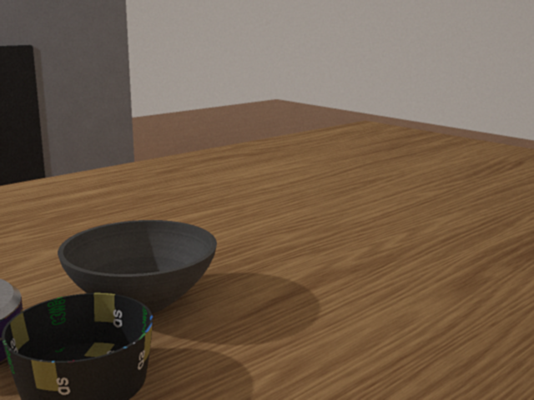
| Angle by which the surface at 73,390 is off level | 81 degrees |
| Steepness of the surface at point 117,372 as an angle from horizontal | 82 degrees |
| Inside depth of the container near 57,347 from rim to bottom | 0.032m |
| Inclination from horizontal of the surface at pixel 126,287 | 66 degrees |
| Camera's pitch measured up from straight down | 73 degrees |
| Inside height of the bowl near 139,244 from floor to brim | 0.039m |
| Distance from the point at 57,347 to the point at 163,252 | 0.126m |
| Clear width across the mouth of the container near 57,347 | 0.079m |
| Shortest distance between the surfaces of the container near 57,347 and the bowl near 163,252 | 0.008m |
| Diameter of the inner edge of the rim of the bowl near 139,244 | 0.103m |
